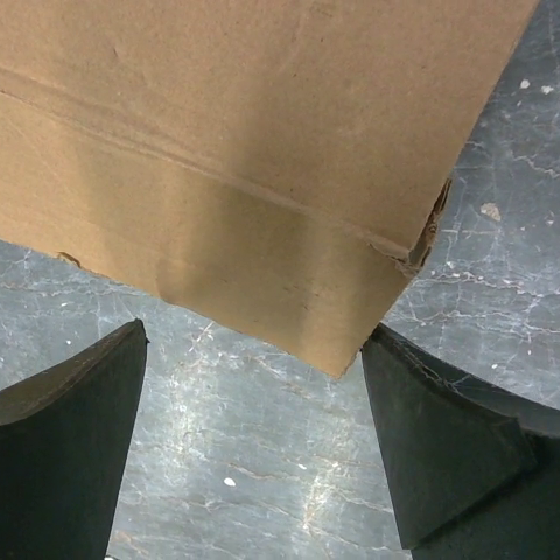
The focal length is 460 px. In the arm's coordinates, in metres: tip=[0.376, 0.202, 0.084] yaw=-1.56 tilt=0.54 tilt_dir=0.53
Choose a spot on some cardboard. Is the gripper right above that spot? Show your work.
Cardboard: at (243, 160)
Spot straight below the gripper: (252, 332)
Gap right in the picture ≈ 0.002 m
Gap up in the picture ≈ 0.057 m
Picture right, in the arm's axes = (cos(yaw), sin(yaw)) = (cos(-1.56), sin(-1.56)) = (0.011, -1.000)
Picture up, in the arm's axes = (-sin(yaw), cos(yaw)) = (1.000, 0.011)
Move = gap right × picture right + gap up × picture up = 0.002 × (0.011, -1.000) + 0.057 × (1.000, 0.011) = (0.057, -0.001) m
Target = tip + move = (0.376, 0.202) + (0.057, -0.001) = (0.433, 0.201) m
Distance to move = √(0.057² + (-0.001)²) = 0.057 m
Lined up (within 0.02 m)? 0.057 ≥ 0.02, so no
